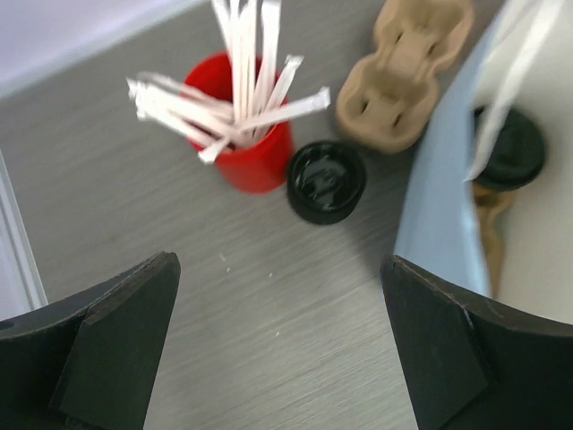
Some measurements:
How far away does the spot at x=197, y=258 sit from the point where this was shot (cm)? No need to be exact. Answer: ~46 centimetres.
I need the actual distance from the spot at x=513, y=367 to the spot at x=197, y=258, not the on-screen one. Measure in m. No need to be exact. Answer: ~0.43 metres.
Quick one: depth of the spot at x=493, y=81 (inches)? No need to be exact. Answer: ~12 inches.
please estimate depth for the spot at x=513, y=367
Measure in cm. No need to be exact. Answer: ~6 centimetres.
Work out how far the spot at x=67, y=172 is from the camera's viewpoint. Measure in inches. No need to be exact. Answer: ~20 inches.
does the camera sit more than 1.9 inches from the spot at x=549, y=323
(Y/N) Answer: Y.
